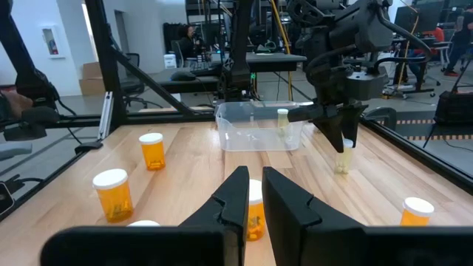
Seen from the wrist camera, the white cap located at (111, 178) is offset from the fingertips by 182 mm to the left.
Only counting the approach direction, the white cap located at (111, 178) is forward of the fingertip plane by 194 mm.
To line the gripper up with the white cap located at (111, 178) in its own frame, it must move 117 mm down.
